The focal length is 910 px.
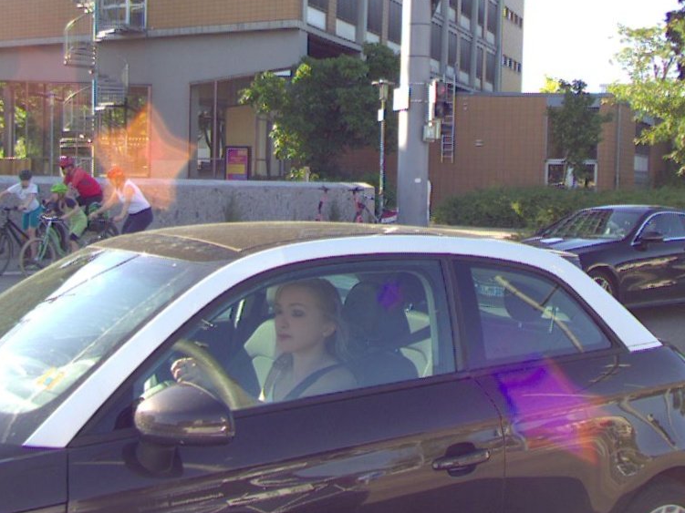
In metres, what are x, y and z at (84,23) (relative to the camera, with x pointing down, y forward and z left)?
(-10.57, 41.18, 12.14)

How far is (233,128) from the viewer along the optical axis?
43.5 metres

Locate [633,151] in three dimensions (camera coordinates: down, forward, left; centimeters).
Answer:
(-458, 4181, -1293)

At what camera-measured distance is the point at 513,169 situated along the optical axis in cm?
3874

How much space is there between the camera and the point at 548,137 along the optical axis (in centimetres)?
3845

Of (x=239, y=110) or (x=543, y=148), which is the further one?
(x=239, y=110)

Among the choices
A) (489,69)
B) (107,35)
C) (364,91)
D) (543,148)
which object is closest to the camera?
(364,91)

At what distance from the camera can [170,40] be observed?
131 ft

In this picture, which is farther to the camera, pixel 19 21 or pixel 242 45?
pixel 19 21

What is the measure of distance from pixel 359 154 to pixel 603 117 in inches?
405

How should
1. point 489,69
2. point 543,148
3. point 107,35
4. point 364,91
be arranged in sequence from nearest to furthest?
point 364,91 → point 543,148 → point 107,35 → point 489,69

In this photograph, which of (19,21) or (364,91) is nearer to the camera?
(364,91)

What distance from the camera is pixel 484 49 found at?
65.2m

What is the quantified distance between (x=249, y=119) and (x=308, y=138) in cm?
850

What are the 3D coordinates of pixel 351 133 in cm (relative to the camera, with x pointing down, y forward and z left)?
(-475, 3624, -30)

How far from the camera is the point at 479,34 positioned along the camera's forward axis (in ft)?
207

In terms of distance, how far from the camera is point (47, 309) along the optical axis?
3.17 m

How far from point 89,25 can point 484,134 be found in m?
18.7

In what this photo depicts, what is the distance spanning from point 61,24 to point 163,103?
22.4 ft

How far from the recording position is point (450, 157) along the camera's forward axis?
39.5 meters

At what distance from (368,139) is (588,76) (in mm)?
8822

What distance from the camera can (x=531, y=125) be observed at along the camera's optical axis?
126ft

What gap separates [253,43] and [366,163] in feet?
23.5
